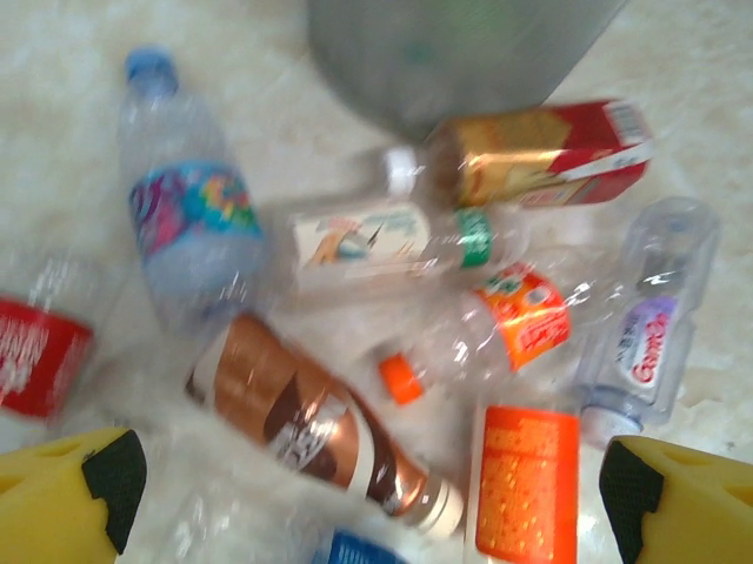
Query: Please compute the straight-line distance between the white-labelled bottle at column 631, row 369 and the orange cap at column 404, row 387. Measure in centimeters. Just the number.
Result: 13.3
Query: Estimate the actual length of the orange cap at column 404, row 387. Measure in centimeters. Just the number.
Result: 2.8
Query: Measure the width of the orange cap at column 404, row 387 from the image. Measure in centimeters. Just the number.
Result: 1.9
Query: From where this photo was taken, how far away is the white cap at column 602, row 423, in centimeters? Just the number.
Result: 26.9
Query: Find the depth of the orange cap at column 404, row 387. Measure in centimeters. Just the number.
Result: 27.0
